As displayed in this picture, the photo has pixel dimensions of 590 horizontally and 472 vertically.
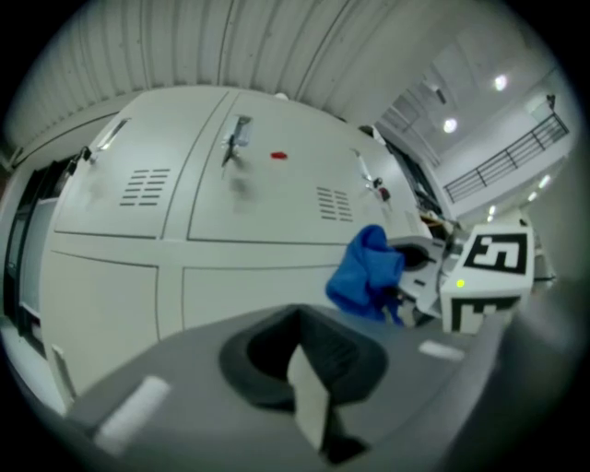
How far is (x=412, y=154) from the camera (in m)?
3.42

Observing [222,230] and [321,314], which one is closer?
[321,314]

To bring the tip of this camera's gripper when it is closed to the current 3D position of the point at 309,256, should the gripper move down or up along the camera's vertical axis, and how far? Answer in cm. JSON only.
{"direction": "up", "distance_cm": 2.6}

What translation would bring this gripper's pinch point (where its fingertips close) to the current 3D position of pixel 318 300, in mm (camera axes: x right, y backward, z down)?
(20, -54, 28)

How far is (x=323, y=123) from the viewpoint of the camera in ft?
1.10

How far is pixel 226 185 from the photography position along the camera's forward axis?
170 mm

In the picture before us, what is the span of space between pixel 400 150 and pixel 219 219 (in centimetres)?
551.9

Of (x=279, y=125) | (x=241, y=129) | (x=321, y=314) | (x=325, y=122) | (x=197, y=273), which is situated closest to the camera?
(x=321, y=314)

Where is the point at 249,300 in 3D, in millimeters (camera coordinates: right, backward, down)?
(-50, -137, 69)

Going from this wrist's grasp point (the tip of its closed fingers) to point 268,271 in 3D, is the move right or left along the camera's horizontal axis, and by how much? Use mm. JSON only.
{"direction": "left", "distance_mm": 39}

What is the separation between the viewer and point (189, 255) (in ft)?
0.42

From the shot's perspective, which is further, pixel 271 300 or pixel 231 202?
pixel 231 202

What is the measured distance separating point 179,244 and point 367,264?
21.4 centimetres

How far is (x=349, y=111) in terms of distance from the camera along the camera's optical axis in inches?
44.13

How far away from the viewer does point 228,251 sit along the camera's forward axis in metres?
0.14

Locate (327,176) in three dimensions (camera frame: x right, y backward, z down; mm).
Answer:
(60, -248, -112)

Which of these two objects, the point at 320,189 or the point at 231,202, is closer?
the point at 231,202

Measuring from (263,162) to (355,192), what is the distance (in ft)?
0.61

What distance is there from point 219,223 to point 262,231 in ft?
0.17

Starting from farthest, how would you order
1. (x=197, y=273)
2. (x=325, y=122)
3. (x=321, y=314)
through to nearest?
(x=325, y=122)
(x=197, y=273)
(x=321, y=314)

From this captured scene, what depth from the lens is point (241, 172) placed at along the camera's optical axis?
0.18 metres

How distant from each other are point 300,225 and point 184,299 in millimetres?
162

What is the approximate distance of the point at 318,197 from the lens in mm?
220

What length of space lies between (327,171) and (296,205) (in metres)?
0.12

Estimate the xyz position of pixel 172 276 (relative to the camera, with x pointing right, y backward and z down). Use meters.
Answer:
(-0.129, -0.115, 0.042)

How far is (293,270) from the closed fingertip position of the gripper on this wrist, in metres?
0.06

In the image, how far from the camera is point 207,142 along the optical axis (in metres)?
0.18
